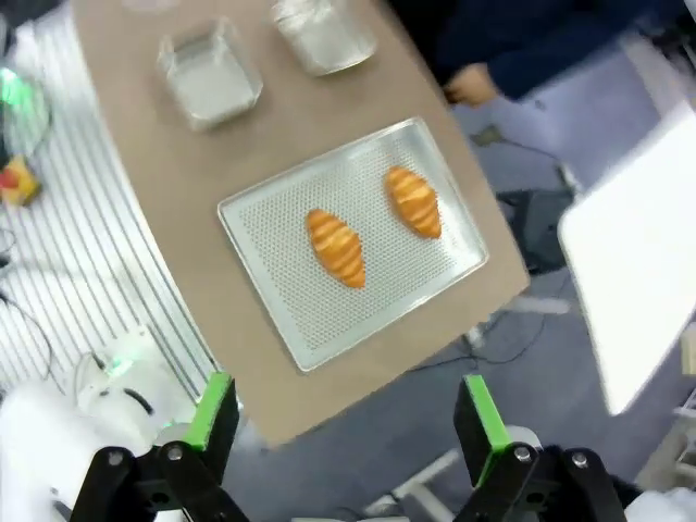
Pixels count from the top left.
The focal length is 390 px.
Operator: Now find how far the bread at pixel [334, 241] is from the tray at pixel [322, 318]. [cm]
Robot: 13 cm
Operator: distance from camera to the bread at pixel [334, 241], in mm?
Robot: 606 mm
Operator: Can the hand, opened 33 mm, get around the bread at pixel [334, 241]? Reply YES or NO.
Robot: NO
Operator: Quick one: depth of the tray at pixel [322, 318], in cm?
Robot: 64 cm
